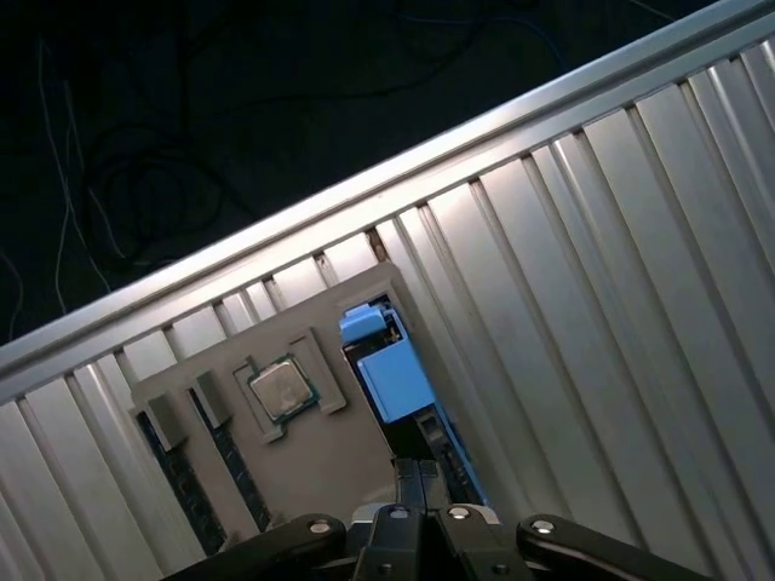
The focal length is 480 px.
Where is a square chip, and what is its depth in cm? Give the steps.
Position in the image: (281, 386)
Endpoints: (268, 367), (296, 412)
Span in pixels = sqrt((296 - 268)^2 + (412 - 367)^2) = 53 px
True span ≈ 3.6 cm
Depth = focal length * true span / span in pixels = 480 * 3.6 / 53 = 32.6 cm
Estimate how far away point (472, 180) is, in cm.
33.5
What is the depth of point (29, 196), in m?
1.16
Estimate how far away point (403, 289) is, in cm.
33.0
